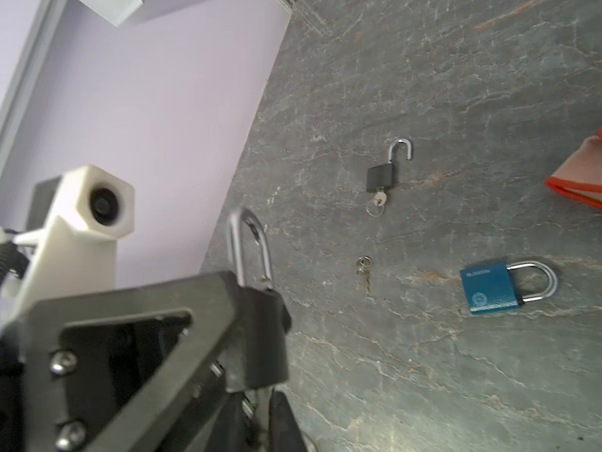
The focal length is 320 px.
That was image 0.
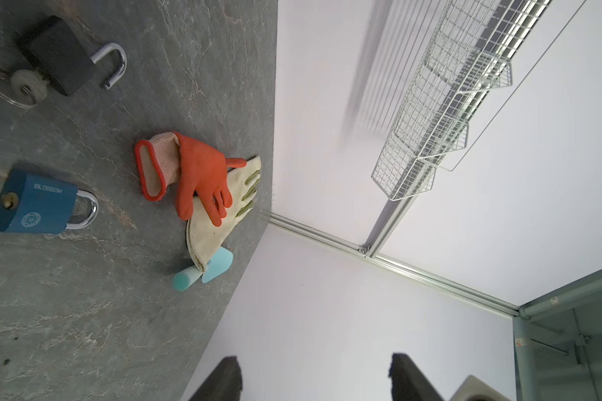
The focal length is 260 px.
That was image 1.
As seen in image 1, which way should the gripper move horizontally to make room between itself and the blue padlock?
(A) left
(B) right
(B) right
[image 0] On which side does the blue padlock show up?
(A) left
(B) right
(B) right
